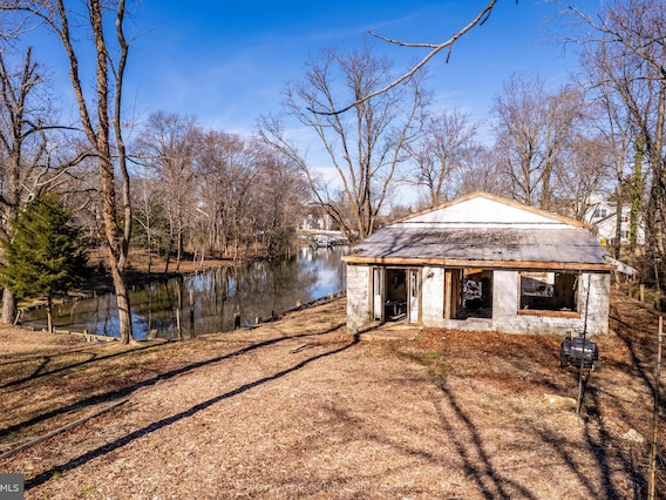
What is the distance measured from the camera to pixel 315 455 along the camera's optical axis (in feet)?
20.3

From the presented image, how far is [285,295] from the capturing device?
2931 cm

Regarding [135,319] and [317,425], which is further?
[135,319]

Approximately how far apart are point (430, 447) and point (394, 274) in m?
13.5

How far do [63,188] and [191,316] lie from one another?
23843 mm

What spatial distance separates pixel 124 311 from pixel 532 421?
11977 mm

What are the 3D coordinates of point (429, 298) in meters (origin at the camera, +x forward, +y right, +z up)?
(14.16, 3.38, -1.71)

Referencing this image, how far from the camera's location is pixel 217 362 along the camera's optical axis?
11.0 metres

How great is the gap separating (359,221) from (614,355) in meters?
15.3

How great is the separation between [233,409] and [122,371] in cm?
425

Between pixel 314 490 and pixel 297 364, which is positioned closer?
pixel 314 490

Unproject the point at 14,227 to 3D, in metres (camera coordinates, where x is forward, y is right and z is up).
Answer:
(16.07, -13.23, 0.95)

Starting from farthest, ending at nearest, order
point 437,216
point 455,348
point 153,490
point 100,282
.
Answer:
point 100,282 → point 437,216 → point 455,348 → point 153,490

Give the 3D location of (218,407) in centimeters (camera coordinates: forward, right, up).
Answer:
(789, -229, -315)

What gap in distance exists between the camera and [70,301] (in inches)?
1011

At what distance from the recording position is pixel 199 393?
8.57 m

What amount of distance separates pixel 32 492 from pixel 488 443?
6.64 meters

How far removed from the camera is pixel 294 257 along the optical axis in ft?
183

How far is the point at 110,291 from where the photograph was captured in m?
29.1

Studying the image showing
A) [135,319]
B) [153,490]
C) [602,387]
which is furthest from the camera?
[135,319]

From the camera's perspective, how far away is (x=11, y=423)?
23.3 feet

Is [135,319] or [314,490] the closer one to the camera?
[314,490]

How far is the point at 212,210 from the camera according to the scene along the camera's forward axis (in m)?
46.9
